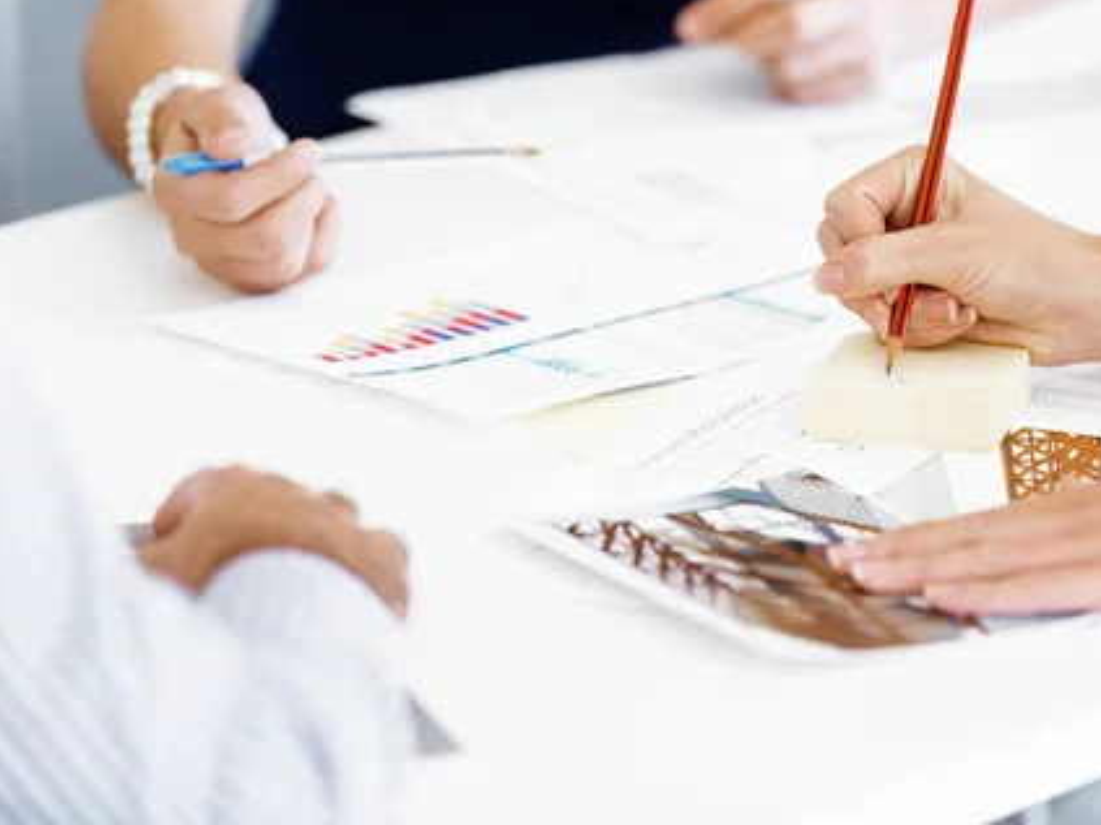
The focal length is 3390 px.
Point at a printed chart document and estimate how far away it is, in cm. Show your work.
Location: (532, 324)
Endpoints: (162, 324), (829, 303)
Size in the image = √((829 - 162)² + (324 - 303)²) = 667 px
Physical size ≈ 28.1 cm
Distance = focal length · physical size / size in the image = 3390 · 28.1 / 667 = 142.8 cm
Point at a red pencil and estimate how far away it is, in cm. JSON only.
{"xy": [935, 154], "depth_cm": 134.3}
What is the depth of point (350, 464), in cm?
130.5
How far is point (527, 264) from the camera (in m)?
1.497
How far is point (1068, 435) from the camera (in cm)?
131.2
